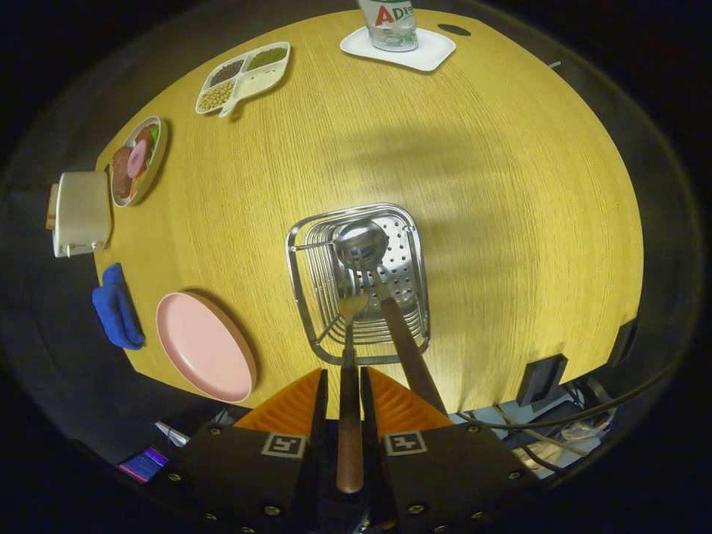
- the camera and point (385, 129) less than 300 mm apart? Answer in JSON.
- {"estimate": true}
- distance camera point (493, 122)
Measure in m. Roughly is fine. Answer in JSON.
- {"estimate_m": 0.18}
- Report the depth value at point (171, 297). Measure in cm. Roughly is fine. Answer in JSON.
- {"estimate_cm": 27}
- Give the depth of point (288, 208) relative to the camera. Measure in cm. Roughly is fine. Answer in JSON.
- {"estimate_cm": 24}
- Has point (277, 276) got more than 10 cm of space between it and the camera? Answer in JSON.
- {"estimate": true}
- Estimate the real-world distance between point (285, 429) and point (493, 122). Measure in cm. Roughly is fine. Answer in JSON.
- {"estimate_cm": 32}
